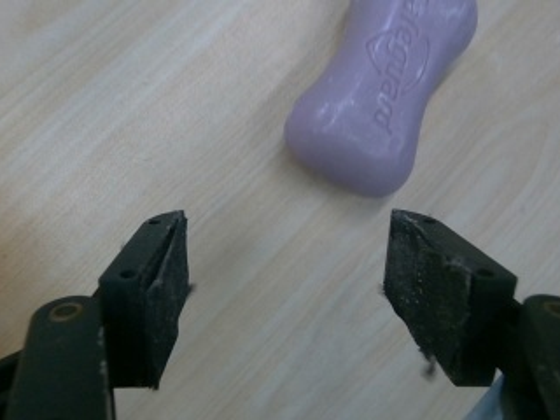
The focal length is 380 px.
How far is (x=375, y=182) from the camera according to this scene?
0.14 meters

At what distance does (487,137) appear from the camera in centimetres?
17.4

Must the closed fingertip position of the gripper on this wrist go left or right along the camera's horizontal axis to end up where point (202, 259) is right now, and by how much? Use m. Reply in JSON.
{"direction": "left", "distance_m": 0.034}

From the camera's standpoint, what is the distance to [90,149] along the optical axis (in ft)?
0.48

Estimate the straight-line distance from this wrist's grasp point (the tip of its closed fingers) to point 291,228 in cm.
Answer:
4.5

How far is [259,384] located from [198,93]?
122 millimetres

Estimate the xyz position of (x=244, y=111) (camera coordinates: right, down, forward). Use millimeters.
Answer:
(-15, -41, 158)

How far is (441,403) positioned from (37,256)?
0.584ft

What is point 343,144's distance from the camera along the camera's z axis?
131 mm

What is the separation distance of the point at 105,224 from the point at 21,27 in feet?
0.28

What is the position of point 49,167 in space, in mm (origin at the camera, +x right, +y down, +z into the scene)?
(-91, -17, 144)

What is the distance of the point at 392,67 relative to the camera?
13.5 cm

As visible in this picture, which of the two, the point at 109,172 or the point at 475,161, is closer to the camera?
the point at 109,172

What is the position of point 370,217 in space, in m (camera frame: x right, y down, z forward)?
(0.038, 0.003, 0.164)

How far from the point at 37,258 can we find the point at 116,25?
0.10 metres

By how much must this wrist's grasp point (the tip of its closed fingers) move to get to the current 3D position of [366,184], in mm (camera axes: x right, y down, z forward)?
(28, -17, 24)

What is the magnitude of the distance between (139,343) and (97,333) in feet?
0.04

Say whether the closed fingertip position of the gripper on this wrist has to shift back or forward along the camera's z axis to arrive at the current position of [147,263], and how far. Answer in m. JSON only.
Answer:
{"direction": "back", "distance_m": 0.041}

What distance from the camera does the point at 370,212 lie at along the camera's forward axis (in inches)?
6.46

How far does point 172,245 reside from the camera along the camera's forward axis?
8.7 cm

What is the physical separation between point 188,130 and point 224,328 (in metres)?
0.08

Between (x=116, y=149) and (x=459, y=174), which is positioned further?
(x=459, y=174)

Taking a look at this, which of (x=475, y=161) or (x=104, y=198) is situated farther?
(x=475, y=161)

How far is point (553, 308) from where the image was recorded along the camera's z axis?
0.07 meters

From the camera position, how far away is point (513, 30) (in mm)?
178
